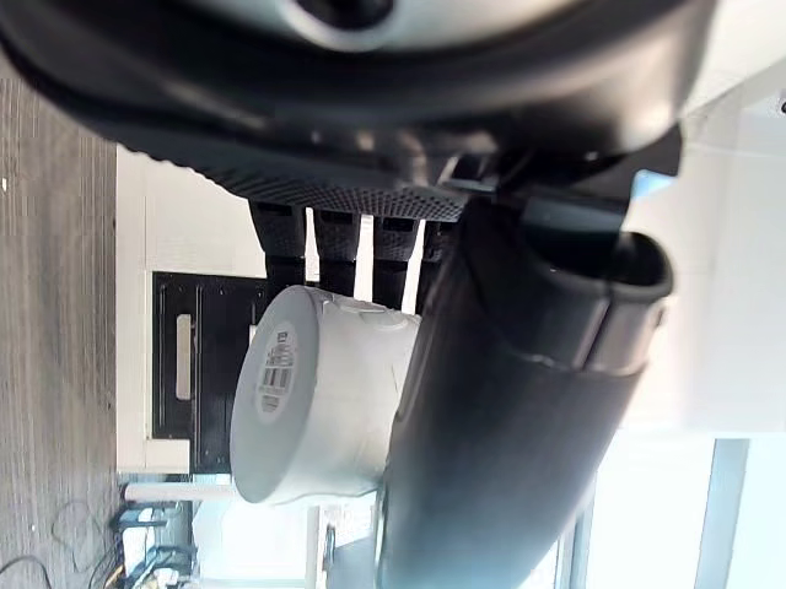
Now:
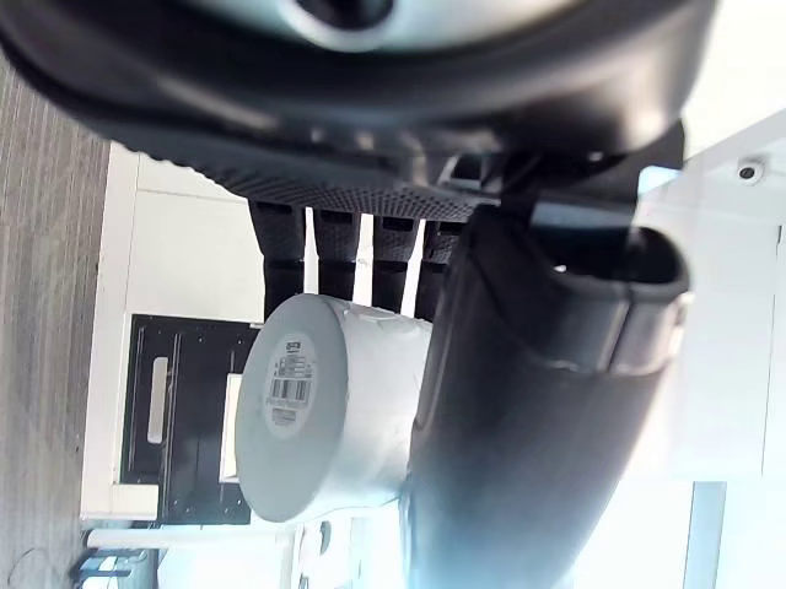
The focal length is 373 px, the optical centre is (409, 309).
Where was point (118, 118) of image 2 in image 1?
on the gripper
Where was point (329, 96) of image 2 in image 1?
on the gripper
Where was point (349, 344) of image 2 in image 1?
moved
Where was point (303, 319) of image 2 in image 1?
moved
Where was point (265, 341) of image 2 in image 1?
moved
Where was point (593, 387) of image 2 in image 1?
on the gripper
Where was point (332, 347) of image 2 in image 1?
moved
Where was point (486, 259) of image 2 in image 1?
on the gripper
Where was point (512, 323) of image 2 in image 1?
on the gripper
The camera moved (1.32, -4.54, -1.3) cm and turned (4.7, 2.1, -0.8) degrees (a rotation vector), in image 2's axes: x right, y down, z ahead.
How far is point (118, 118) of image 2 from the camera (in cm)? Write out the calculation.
In image 1: it moves with the camera, so can't triangulate
Depth by eye ≈ 4.9 cm
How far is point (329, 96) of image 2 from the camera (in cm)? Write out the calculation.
In image 1: it moves with the camera, so can't triangulate
Depth by eye ≈ 4.6 cm
